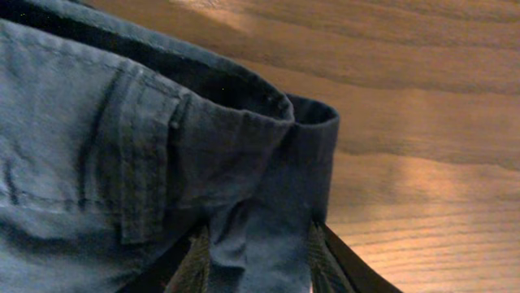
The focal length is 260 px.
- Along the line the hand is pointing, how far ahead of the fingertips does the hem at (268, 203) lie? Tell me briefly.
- The hem at (268, 203) lies ahead of the gripper tips, along the gripper axis, by 9mm.
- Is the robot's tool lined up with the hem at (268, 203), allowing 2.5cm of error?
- yes
